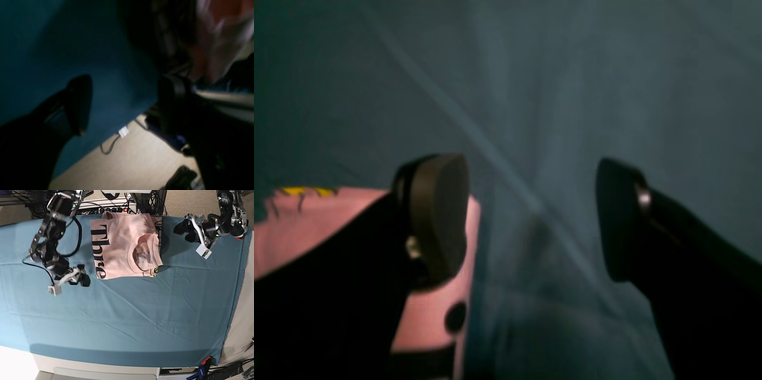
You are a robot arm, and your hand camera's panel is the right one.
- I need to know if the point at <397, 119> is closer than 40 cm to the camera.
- Yes.
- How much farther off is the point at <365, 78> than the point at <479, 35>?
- 5.8 cm.
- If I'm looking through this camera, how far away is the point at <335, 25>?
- 32.3 cm.
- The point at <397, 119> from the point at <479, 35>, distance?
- 9.7 cm.
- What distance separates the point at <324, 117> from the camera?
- 30.4 cm.
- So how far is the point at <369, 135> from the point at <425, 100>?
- 6.6 cm.
